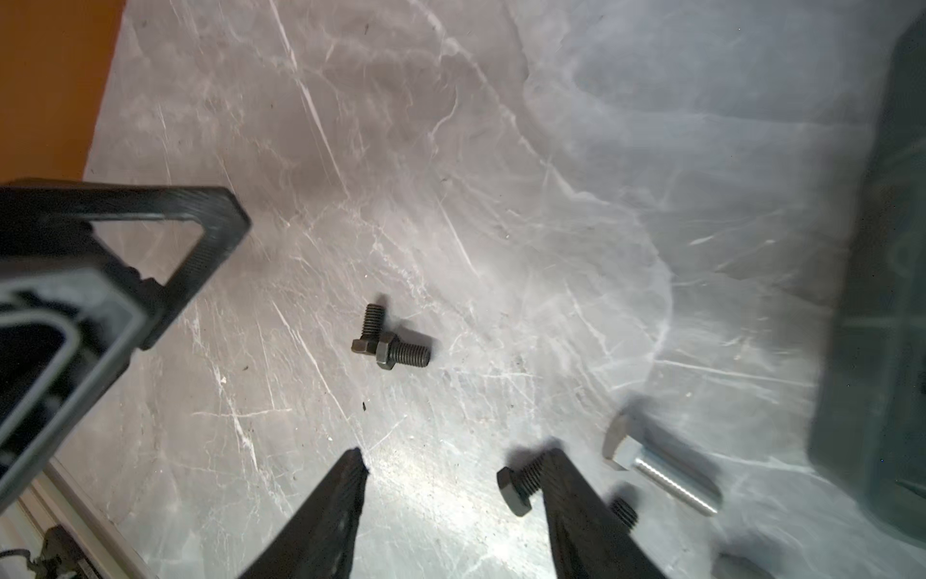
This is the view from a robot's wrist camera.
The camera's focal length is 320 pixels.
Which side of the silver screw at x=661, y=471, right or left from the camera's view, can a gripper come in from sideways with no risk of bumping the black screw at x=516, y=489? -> right
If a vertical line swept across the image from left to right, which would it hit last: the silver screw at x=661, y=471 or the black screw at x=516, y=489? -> the silver screw
